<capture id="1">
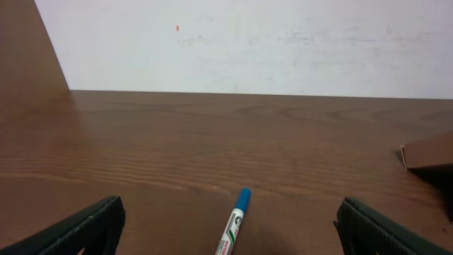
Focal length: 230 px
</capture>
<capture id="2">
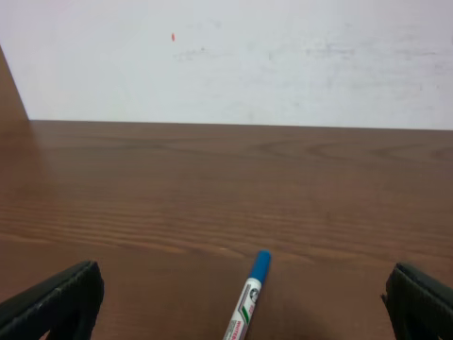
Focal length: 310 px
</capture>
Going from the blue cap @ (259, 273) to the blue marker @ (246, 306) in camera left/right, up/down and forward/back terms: 1.3 cm to the left, 1.7 cm down and 3.1 cm back.
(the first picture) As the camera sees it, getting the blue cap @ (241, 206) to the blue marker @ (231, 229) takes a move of 1.3 cm to the left, 1.7 cm down and 3.0 cm back.
